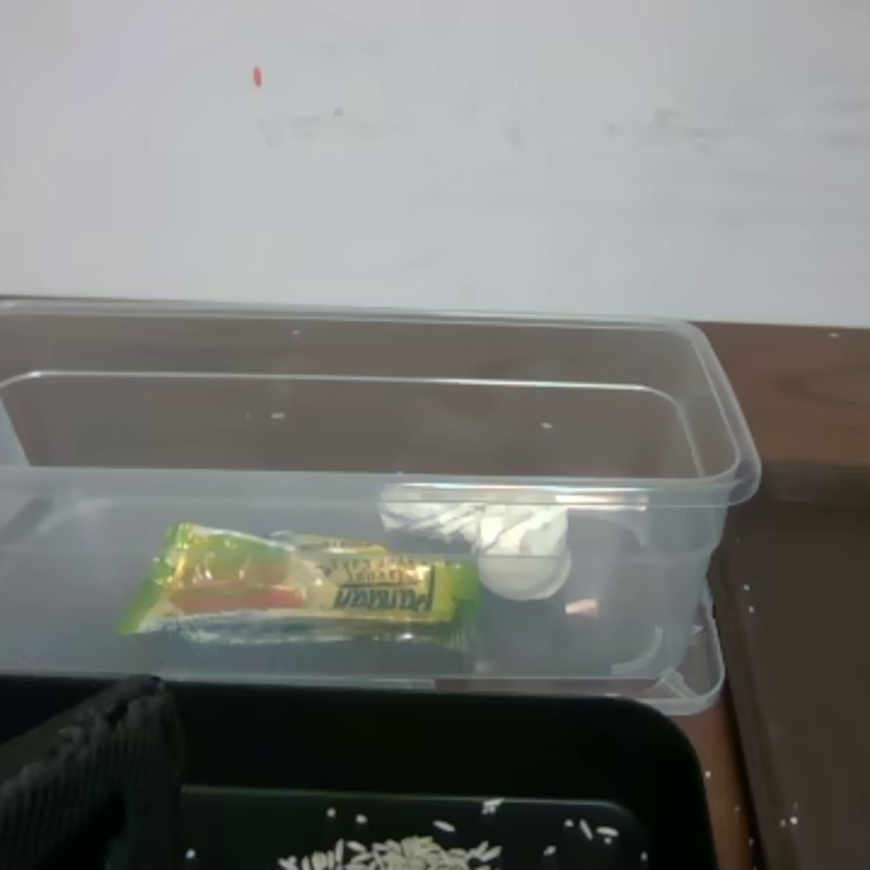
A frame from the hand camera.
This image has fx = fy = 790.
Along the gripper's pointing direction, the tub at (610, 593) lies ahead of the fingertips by 150 mm.
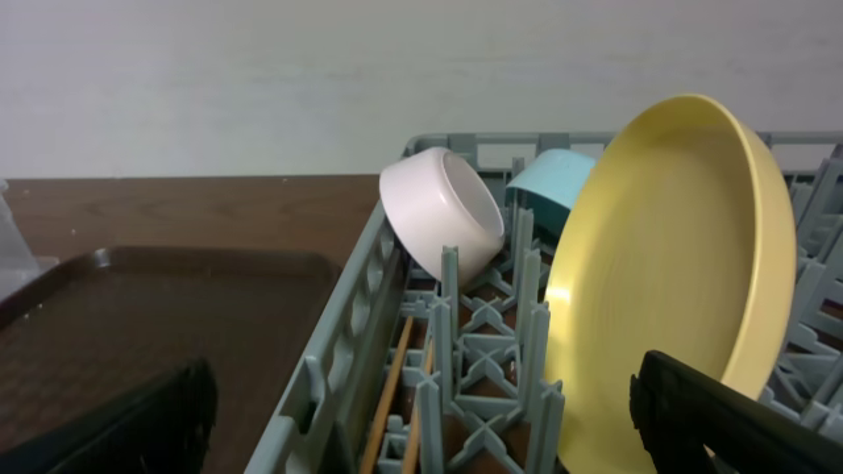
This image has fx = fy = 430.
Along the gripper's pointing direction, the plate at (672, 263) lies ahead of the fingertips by 116 mm.
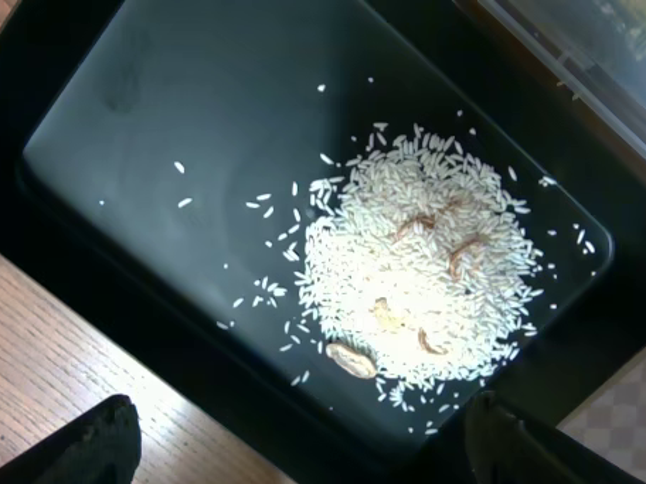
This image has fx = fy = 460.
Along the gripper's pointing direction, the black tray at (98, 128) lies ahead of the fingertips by 146 mm.
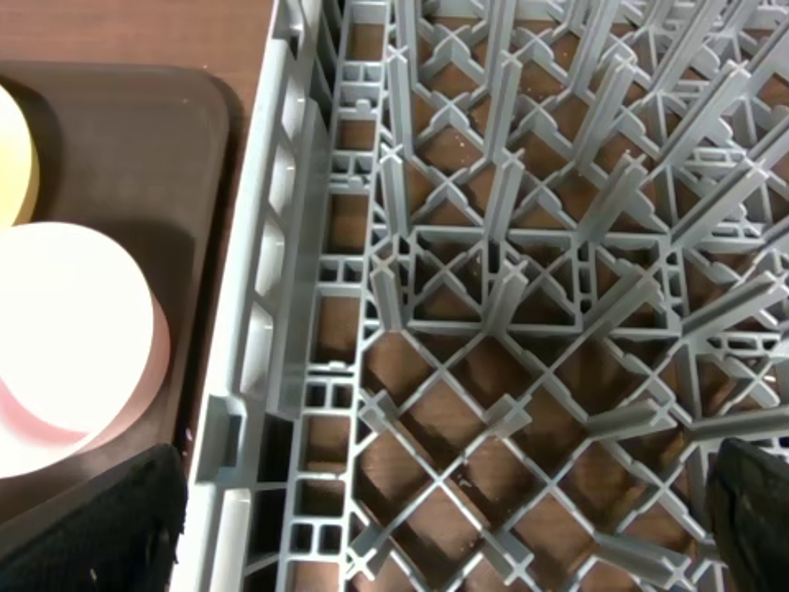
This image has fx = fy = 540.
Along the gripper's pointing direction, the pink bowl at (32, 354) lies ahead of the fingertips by 169 mm.
